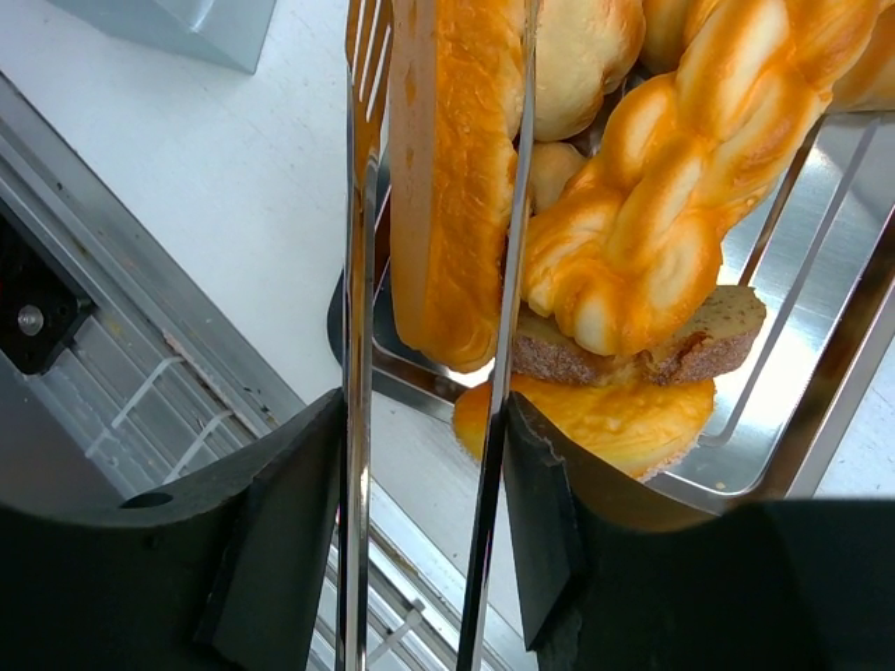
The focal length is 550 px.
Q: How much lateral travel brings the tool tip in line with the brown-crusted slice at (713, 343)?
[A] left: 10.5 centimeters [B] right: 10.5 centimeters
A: B
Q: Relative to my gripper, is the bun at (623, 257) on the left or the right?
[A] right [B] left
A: A
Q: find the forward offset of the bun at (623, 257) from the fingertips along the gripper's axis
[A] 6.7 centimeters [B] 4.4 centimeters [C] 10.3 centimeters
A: A
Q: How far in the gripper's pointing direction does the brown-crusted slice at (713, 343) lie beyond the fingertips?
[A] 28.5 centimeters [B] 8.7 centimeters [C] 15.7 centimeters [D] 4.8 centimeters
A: D
